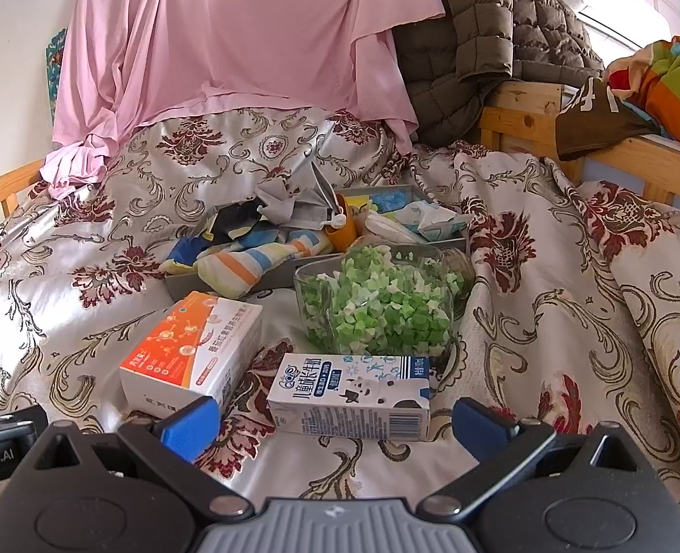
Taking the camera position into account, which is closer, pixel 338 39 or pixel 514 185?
pixel 514 185

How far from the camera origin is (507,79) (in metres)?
0.669

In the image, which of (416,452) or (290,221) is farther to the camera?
(290,221)

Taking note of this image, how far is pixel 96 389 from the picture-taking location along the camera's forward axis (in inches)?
9.85

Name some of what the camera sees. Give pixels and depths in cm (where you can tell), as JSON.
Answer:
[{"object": "grey tray", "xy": [184, 284]}, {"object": "bed", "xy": [576, 314], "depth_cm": 26.9}, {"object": "milk carton", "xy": [351, 397], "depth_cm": 23.5}]

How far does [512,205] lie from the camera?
18.82 inches

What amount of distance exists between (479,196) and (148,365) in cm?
45.8

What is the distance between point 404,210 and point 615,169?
1.119 feet

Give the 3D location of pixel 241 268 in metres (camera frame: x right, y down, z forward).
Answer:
(-0.100, -0.009, 0.363)

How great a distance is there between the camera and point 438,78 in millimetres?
781

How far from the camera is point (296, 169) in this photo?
2.214 feet

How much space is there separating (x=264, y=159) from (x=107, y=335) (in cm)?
48.7

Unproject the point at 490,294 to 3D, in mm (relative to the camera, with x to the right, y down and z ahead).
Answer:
(141, 15, 322)

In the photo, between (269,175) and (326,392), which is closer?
(326,392)

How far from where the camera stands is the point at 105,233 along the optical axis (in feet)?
1.798

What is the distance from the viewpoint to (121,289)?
374 mm

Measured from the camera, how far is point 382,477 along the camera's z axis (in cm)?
20.3

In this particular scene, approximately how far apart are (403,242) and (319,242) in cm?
9.4
